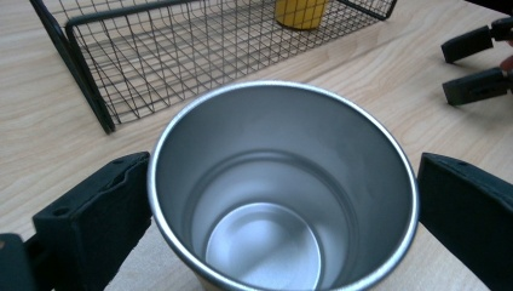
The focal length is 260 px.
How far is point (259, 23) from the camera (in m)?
0.320
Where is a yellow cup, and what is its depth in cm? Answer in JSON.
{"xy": [309, 11], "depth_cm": 29.6}
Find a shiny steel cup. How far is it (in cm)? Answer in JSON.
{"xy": [282, 184], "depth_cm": 13.8}
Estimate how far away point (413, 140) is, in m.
0.204
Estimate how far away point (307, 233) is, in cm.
13.9
